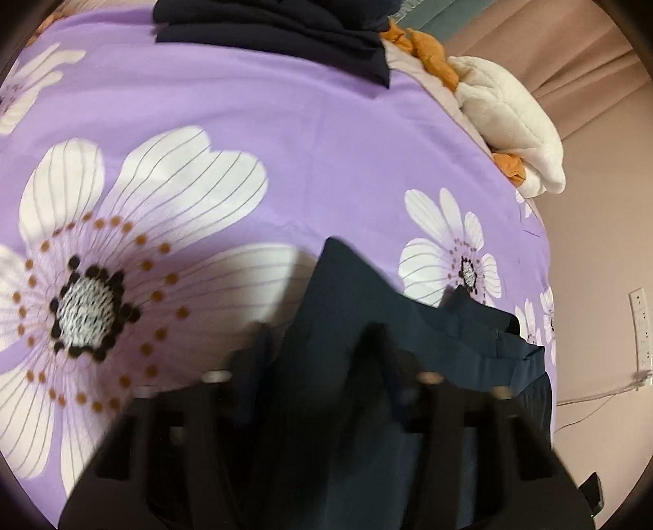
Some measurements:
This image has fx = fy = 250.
Is point [339, 294] located more distant from the camera compared to point [502, 320]?

No

From where the camera stands, is point [485, 275] or point [363, 422] closer? Tell me briefly.

Of point [485, 275] and point [363, 422], the shallower in depth is point [363, 422].

Of point [164, 363] and point [454, 186], which one is farther from the camera? Tell me briefly.

Checking point [454, 186] against point [164, 363], the farther from the camera turns out to be point [454, 186].

